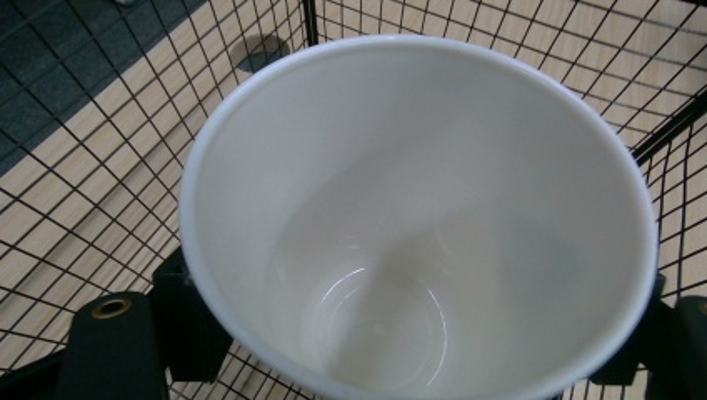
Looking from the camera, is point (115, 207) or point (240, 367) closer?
point (240, 367)

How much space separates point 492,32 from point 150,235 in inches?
12.69

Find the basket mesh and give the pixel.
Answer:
(85, 167)

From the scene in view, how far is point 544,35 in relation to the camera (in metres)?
0.324

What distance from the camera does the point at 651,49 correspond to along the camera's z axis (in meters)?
0.318

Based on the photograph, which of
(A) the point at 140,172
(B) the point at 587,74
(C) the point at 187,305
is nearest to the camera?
(C) the point at 187,305

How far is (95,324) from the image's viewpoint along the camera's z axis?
57 millimetres

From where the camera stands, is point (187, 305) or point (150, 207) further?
point (150, 207)

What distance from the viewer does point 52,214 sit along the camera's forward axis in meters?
0.227

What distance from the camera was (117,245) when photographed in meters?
0.218

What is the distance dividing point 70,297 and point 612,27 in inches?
18.55

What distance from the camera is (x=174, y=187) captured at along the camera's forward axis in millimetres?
241

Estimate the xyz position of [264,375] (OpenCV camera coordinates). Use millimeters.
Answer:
(-45, 89, 183)

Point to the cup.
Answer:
[417,207]

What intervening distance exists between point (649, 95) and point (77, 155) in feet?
1.431

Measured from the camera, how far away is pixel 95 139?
0.257 metres

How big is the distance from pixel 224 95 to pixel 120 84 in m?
0.085

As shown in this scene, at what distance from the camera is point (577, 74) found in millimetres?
300

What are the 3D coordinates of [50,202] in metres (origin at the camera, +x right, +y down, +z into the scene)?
(-0.197, 0.001, 0.233)
